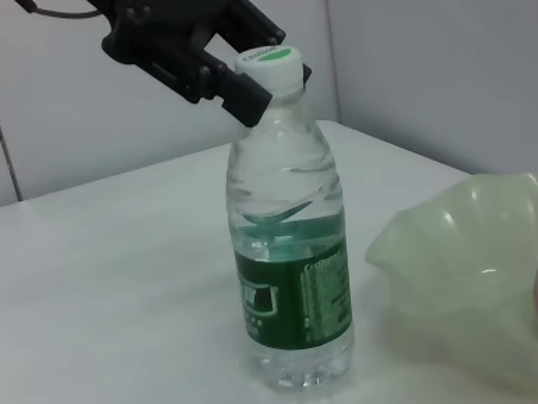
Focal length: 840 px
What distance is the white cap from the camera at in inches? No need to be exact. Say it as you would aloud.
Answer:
Sixteen inches.
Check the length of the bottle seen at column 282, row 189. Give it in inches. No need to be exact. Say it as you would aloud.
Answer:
Seven inches.
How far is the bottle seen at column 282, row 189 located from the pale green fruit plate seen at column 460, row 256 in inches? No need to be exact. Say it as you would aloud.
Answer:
Seven inches.
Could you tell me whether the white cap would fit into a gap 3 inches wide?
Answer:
Yes.
